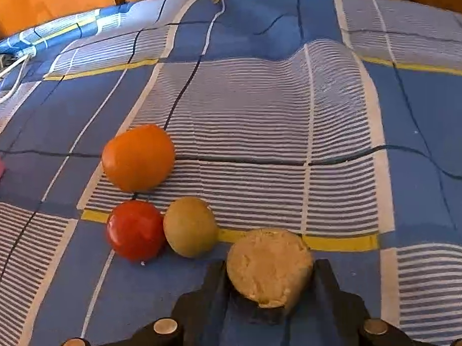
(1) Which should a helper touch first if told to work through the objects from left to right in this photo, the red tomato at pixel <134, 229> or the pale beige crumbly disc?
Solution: the red tomato
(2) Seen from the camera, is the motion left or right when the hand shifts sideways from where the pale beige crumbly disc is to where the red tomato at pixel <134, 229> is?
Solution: left
